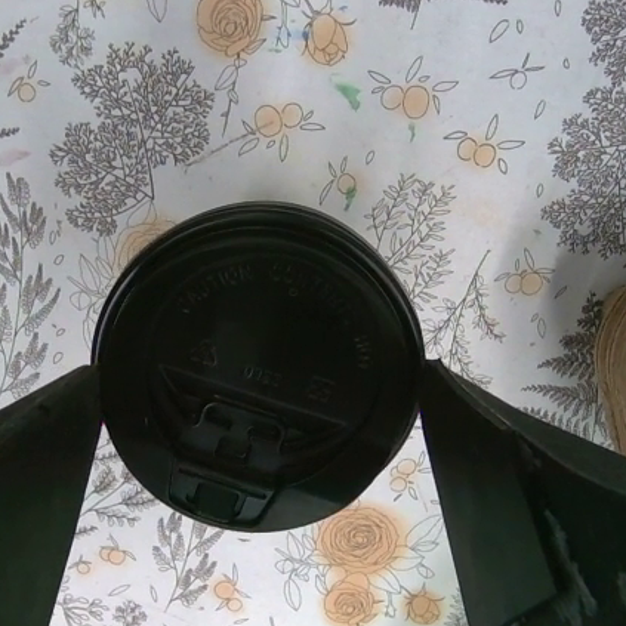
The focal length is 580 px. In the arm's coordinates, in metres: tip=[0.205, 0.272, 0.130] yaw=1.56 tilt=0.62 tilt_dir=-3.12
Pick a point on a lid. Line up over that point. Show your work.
Lid: at (258, 351)
Going straight down, the gripper lands at: (262, 371)
Error right in the image ≈ -0.001 m
Error up in the image ≈ 0.006 m
Image right, in the arm's axes = (cos(yaw), sin(yaw)) = (cos(1.56), sin(1.56)) = (0.011, 1.000)
Image up, in the arm's axes = (-sin(yaw), cos(yaw)) = (-1.000, 0.011)
Move = error right × image right + error up × image up = -0.001 × (0.011, 1.000) + 0.006 × (-1.000, 0.011) = (-0.006, -0.001) m
New position = tip + move = (0.205, 0.272) + (-0.006, -0.001) = (0.199, 0.271) m
Length of the move = √((-0.006)² + (-0.001)²) = 0.006 m
Already lined up (within 0.02 m)? 0.006 < 0.02, so yes
